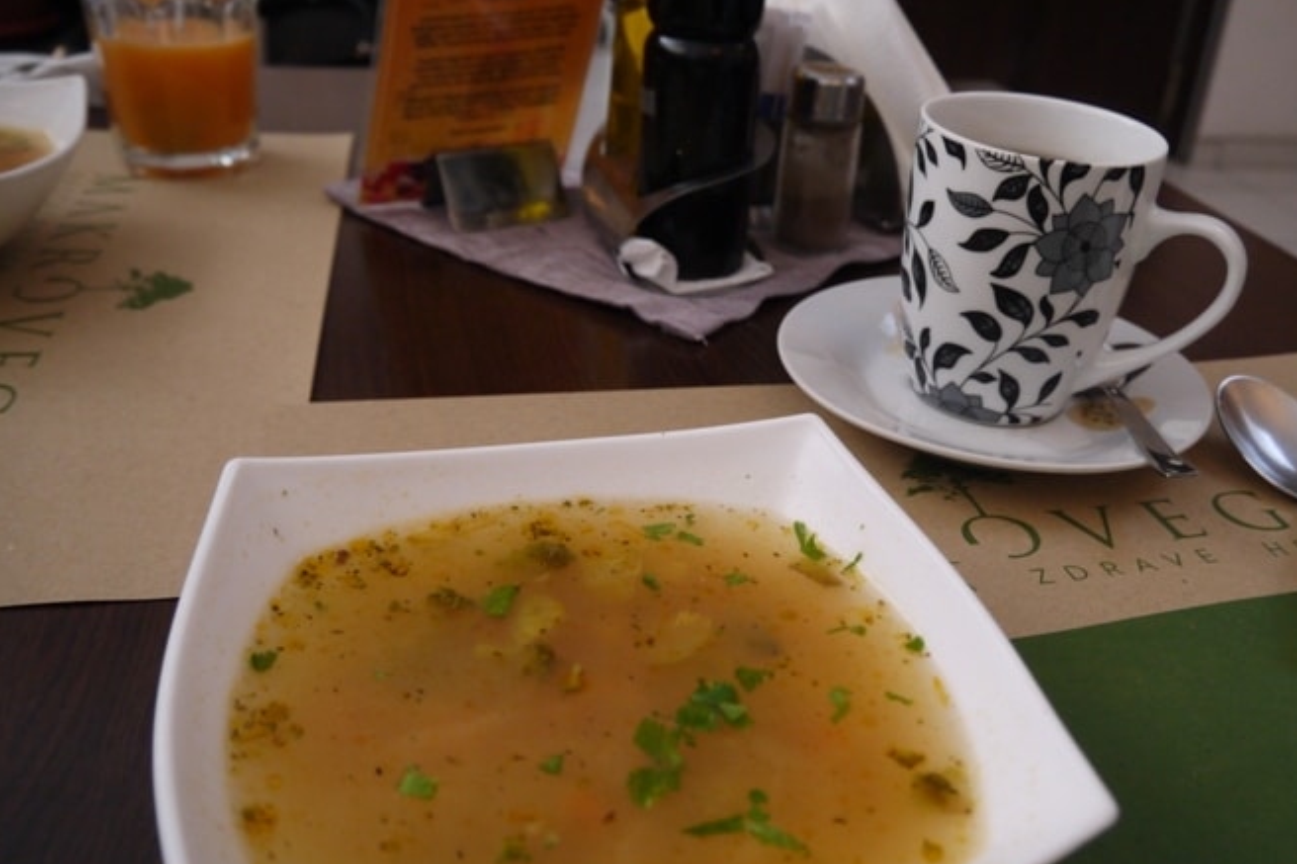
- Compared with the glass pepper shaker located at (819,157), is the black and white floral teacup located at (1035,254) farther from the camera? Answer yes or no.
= no
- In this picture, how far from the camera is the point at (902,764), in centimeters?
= 41.8
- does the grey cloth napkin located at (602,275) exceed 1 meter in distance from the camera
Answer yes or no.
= no
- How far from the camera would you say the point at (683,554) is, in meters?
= 0.476
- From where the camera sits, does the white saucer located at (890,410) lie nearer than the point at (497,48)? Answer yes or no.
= yes
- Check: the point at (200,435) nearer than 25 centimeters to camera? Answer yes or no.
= no
